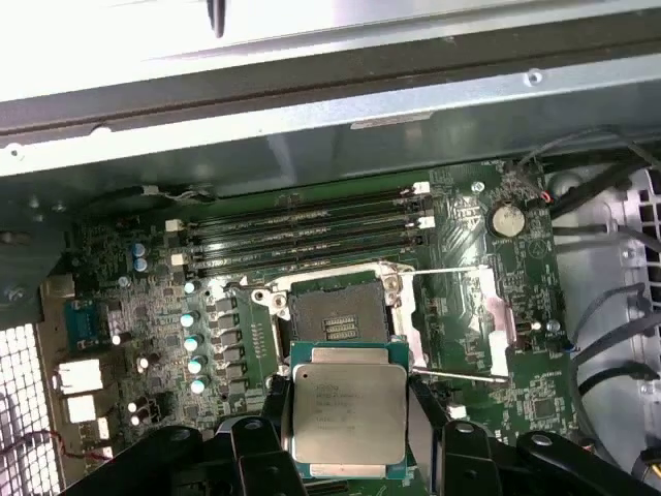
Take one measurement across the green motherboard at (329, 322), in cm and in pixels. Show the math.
Actual size ≈ 30.4 cm
Opposite edges: (73, 354), (561, 294)
Apparent size = sqrt((561 - 73)^2 + (354 - 294)^2) = 492 px
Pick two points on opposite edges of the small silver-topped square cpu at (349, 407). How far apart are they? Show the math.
Actual size ≈ 3.8 cm
Opposite edges: (348, 464), (350, 364)
Apparent size = sqrt((350 - 348)^2 + (464 - 364)^2) = 100 px
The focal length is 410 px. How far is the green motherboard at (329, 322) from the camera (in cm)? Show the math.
Depth = focal length * actual size / apparent size = 410 * 30.4 / 492 = 25.3 cm
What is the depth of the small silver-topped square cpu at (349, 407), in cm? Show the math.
Depth = focal length * actual size / apparent size = 410 * 3.8 / 100 = 15.6 cm
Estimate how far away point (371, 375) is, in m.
0.148
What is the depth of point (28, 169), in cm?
10.7
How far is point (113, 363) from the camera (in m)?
0.246
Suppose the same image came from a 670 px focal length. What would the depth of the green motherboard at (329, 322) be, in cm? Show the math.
Depth = focal length * actual size / apparent size = 670 * 30.4 / 492 = 41.4 cm
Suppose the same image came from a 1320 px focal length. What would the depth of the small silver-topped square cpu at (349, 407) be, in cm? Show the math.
Depth = focal length * actual size / apparent size = 1320 * 3.8 / 100 = 50.2 cm
